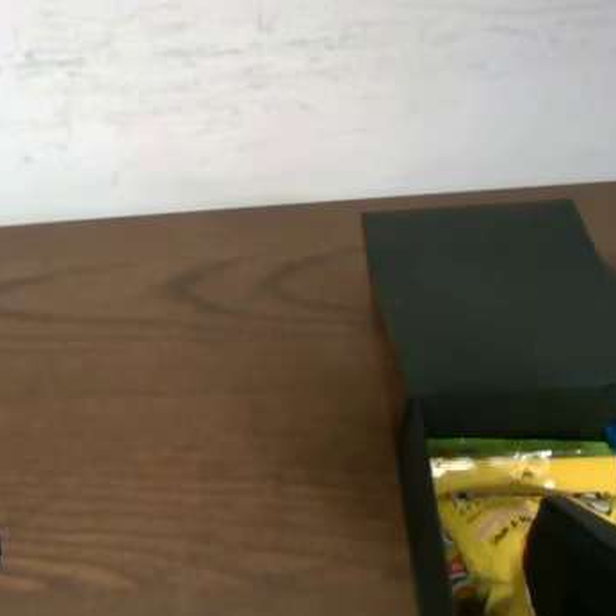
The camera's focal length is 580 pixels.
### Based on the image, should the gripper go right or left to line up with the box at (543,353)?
Right.

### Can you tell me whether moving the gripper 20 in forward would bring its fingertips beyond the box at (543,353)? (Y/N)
Y.

